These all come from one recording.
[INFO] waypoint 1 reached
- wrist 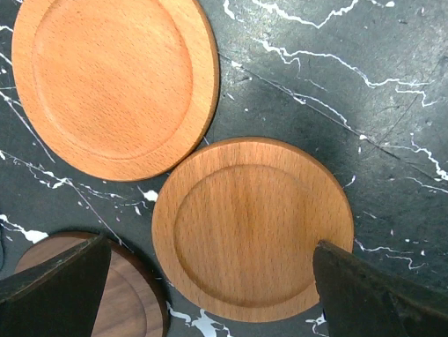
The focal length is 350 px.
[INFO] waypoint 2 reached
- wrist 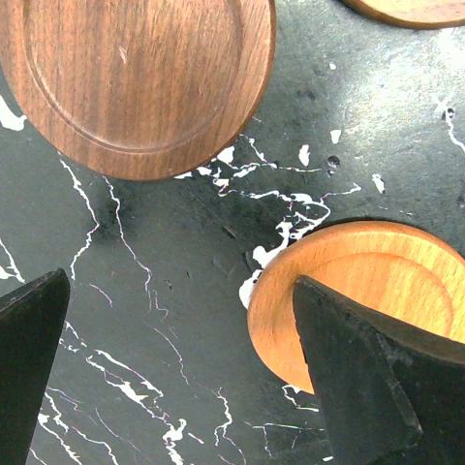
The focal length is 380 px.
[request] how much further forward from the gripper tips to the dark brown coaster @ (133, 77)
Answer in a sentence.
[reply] In the pointing direction, the distance still to close between the jaws and the dark brown coaster @ (133, 77) is 3.6 cm.
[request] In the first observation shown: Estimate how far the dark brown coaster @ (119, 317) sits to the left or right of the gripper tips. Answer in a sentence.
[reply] The left-right offset of the dark brown coaster @ (119, 317) with respect to the end effector is 4.8 cm left.
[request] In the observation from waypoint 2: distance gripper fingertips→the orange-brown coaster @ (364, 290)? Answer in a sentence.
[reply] The straight-line distance between the gripper tips and the orange-brown coaster @ (364, 290) is 7.2 cm.
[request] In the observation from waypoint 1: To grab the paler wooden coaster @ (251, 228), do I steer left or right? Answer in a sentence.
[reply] Measured against the claw, the paler wooden coaster @ (251, 228) lies right.
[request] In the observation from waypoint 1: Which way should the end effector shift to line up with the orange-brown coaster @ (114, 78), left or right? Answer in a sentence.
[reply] To grasp the orange-brown coaster @ (114, 78), the jaws have to slide left.
